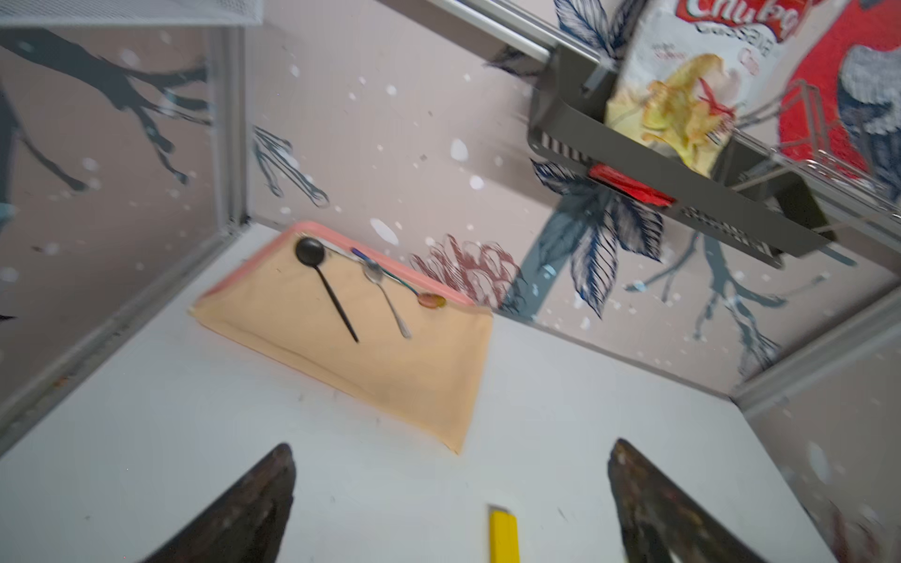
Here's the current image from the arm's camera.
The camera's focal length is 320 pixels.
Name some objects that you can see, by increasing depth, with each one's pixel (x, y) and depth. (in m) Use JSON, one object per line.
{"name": "yellow block", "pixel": [503, 527], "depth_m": 0.360}
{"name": "chips bag", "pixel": [690, 68], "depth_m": 0.362}
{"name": "red packet", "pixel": [641, 192], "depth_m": 0.390}
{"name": "beige cloth", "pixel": [282, 310], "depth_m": 0.461}
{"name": "black ladle", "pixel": [309, 251], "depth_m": 0.542}
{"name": "silver spoon", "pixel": [373, 271], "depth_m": 0.575}

